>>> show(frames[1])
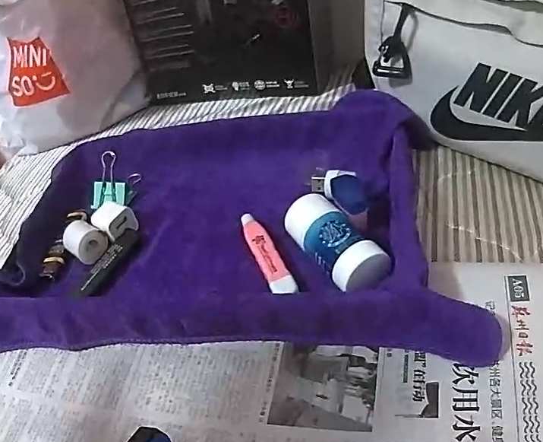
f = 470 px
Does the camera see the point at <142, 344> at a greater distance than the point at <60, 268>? nope
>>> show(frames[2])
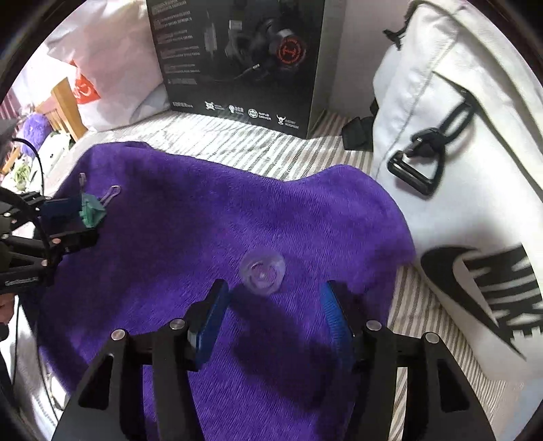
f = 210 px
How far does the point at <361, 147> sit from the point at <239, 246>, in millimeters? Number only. 170
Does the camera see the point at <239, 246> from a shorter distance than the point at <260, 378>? nope
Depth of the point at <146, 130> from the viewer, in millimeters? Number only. 233
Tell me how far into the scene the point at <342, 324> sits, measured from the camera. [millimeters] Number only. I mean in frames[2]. 80
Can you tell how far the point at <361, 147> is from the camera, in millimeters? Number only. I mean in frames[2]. 205
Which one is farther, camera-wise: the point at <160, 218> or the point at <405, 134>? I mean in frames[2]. point at <160, 218>
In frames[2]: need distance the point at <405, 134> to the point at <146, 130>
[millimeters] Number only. 307
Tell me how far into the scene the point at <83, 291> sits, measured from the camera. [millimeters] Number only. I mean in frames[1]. 339
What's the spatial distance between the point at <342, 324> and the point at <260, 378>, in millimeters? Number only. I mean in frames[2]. 66
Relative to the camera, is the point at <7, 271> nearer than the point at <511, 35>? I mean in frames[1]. nope
